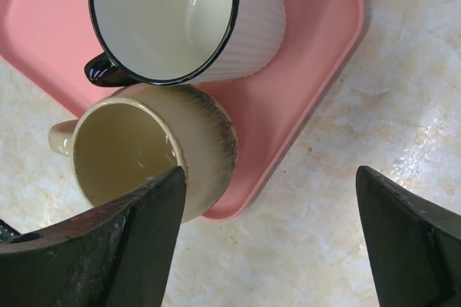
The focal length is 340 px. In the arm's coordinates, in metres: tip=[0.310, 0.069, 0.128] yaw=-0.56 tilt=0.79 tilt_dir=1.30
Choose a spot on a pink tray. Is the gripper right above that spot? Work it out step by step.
Pink tray: pixel (41, 28)
Where the gripper would land: (314, 137)
Offset right in the picture ~ -0.264 m
Offset up in the picture ~ 0.094 m
Picture right, in the arm's axes = (cos(yaw), sin(yaw)) = (cos(-0.56), sin(-0.56)) = (0.847, -0.531)
Picture up, in the arm's axes = (-sin(yaw), cos(yaw)) = (0.531, 0.847)
Move = offset right * picture right + offset up * picture up = -0.264 * (0.847, -0.531) + 0.094 * (0.531, 0.847) = (-0.174, 0.220) m
Target = tip + move = (0.310, 0.069) + (-0.174, 0.220) = (0.136, 0.289) m
Distance to move = sqrt((-0.174)**2 + 0.220**2) = 0.280 m
Lined up (within 0.02 m)? 0.280 >= 0.02, so no
